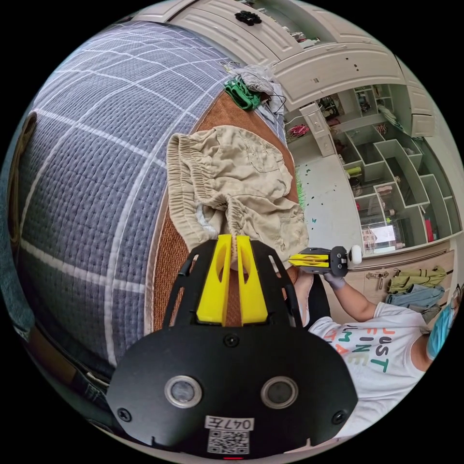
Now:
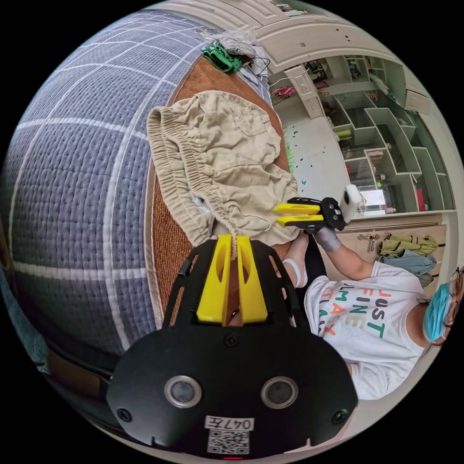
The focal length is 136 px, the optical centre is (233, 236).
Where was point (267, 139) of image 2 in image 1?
[278, 176]
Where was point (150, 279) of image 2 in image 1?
[147, 295]
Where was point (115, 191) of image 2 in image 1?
[130, 210]
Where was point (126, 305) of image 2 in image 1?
[119, 314]
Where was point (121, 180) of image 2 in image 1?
[137, 201]
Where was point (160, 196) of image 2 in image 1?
[169, 221]
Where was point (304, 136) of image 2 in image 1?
[316, 174]
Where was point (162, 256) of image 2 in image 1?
[162, 277]
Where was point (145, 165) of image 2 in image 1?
[161, 191]
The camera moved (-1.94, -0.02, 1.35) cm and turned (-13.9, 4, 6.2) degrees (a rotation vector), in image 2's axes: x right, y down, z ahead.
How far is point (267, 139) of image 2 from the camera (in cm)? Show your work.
Same point in image 1: (278, 176)
Lens distortion: too large to triangulate
Depth by eye ≈ 64.7 cm
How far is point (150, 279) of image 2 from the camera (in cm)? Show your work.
Same point in image 1: (147, 295)
Lens distortion: too large to triangulate
Depth by eye ≈ 23.2 cm
